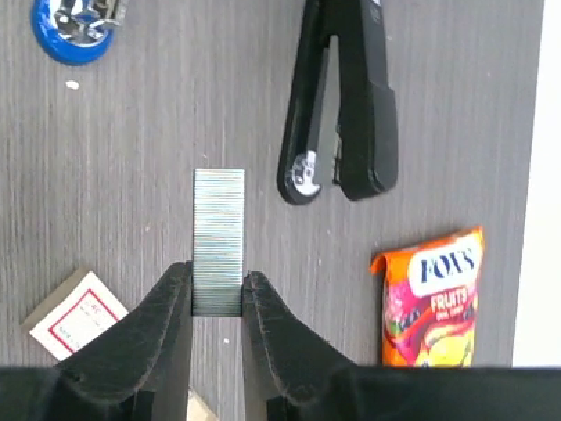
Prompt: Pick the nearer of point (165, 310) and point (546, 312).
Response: point (165, 310)

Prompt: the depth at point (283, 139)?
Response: 34.4cm

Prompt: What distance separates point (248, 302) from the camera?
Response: 11.4cm

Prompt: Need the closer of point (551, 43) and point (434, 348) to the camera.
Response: point (434, 348)

